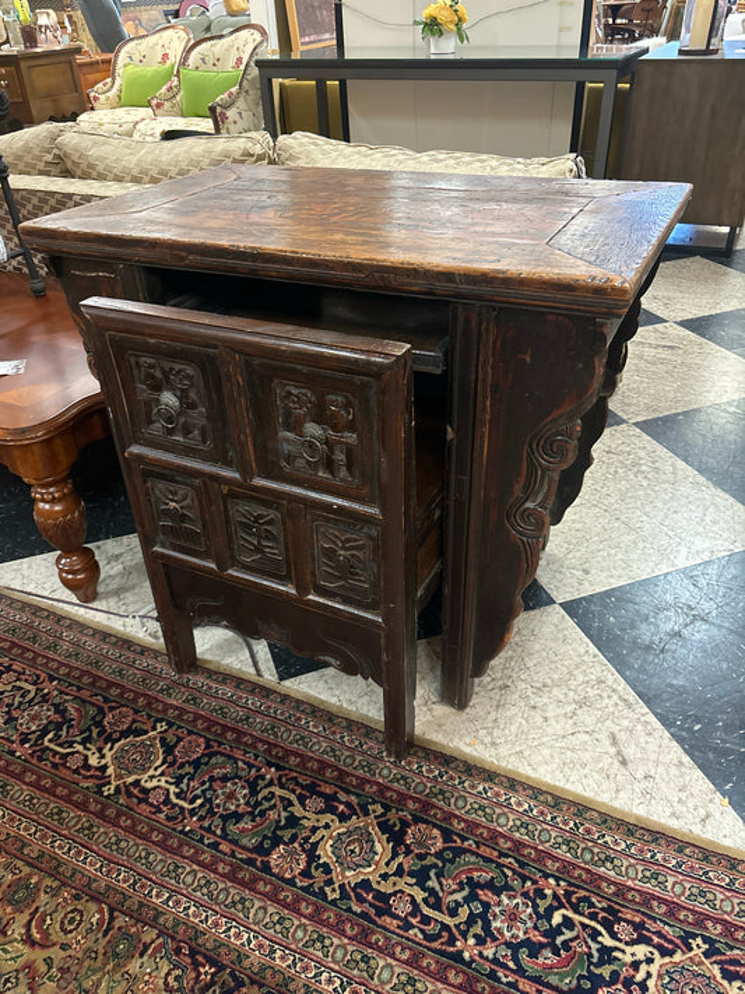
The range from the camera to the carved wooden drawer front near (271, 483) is 1.49 m.
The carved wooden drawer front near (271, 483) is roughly 0.51 m across.
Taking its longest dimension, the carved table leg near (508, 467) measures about 0.63 m.
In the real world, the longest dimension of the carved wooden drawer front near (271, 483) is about 0.83 m.
